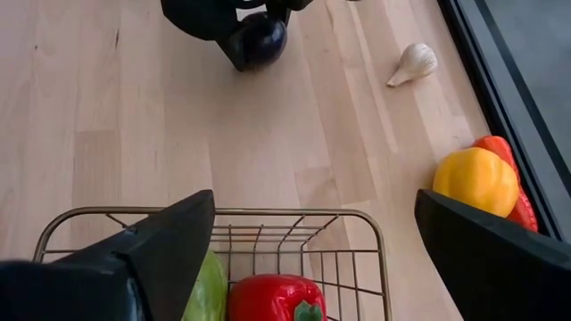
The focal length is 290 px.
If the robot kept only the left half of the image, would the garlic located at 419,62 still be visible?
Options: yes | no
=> no
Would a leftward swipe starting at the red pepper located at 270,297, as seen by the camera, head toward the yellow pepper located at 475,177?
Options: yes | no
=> no
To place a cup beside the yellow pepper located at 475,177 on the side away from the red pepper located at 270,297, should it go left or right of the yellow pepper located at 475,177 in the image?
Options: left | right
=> right
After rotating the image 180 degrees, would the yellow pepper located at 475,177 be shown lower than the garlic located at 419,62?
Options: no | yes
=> no
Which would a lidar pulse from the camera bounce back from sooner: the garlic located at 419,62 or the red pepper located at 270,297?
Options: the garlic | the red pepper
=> the red pepper
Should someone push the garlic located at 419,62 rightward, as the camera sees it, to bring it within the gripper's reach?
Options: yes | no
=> no
